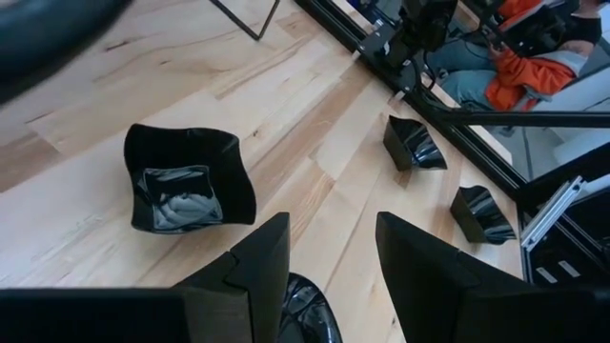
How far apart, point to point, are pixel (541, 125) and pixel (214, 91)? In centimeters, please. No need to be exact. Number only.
51
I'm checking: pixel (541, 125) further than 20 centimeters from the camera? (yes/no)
yes
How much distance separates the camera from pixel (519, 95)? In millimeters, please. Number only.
1770
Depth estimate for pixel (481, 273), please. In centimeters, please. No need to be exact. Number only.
6
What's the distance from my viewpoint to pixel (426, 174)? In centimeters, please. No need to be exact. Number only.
47
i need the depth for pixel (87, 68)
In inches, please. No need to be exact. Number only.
11
